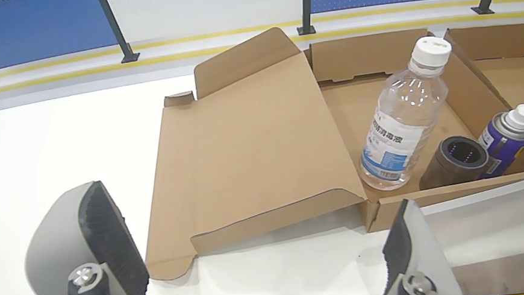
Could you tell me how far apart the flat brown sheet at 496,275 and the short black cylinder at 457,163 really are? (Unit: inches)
About 5.0 inches apart.

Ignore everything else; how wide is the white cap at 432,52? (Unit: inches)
It measures about 1.2 inches.

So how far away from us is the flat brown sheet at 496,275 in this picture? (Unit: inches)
About 11.6 inches from the camera.

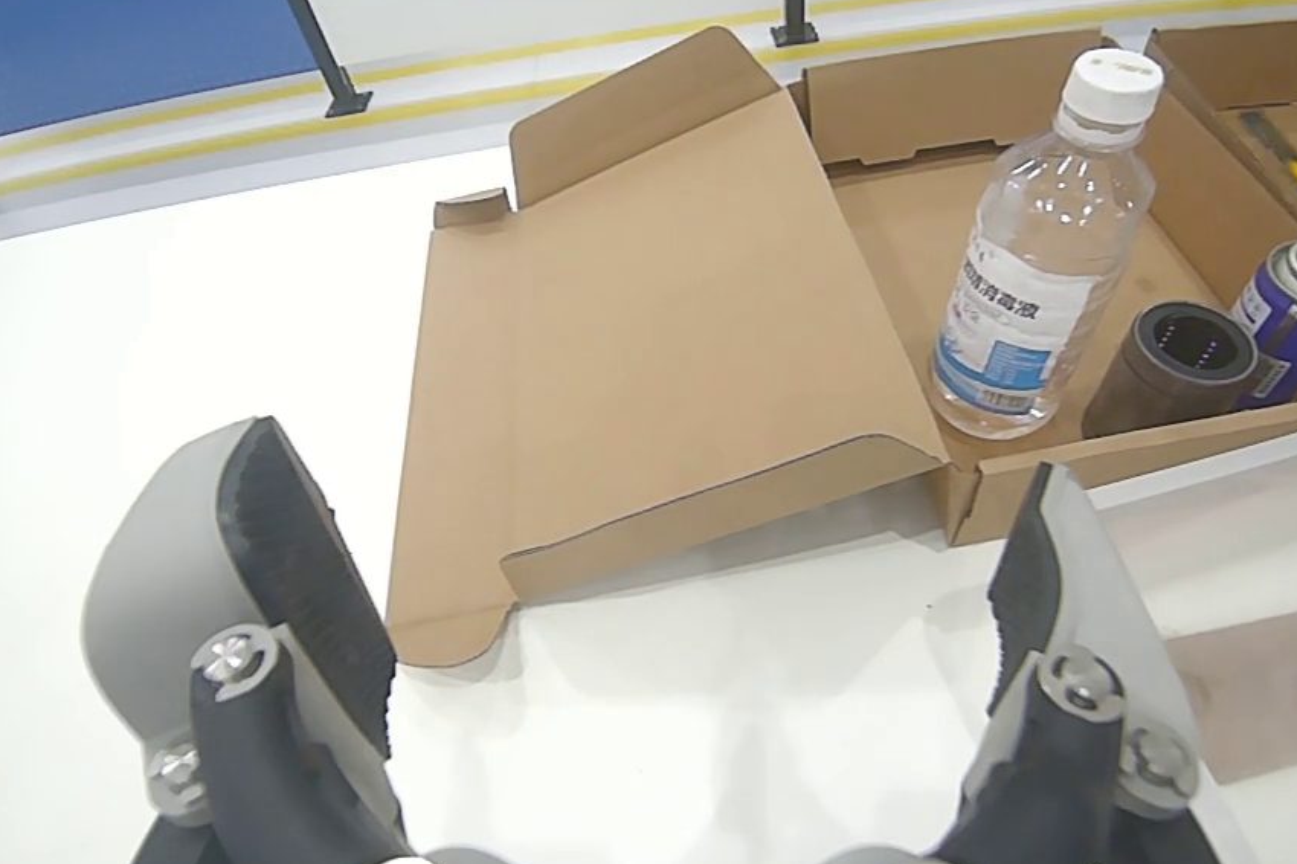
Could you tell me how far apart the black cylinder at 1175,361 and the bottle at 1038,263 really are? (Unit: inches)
About 3.2 inches apart.

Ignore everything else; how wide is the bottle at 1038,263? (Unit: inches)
It measures about 2.4 inches.

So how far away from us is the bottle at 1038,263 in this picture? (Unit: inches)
About 11.3 inches from the camera.

